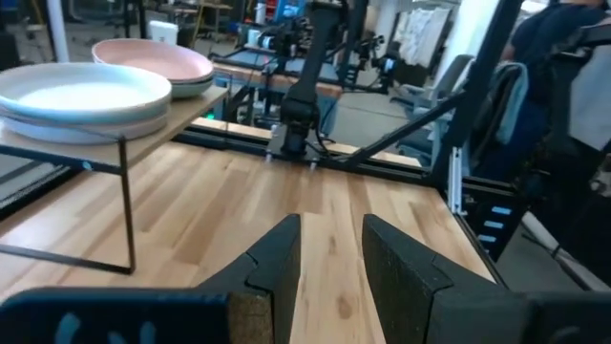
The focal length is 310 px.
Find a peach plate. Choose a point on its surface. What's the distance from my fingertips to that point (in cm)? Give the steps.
Where the fingertips would meet: pixel (336, 228), depth ~ 11.0 cm
Peach plate: pixel (179, 63), depth ~ 59.8 cm
Forward = object depth - fingertip depth = 59.8 - 11.0 = 48.8 cm
Right of the fingertips ~ -26.0 cm
Down from the fingertips ~ -23.5 cm
Total distance = sqrt(forward**2 + right**2 + down**2) = sqrt(48.8**2 + (-26.0)**2 + (-23.5)**2) = 60.1 cm
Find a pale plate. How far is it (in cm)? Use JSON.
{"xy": [83, 94], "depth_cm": 40.7}
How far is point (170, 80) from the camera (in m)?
0.496
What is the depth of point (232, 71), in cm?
172.7
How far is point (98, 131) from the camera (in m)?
0.335
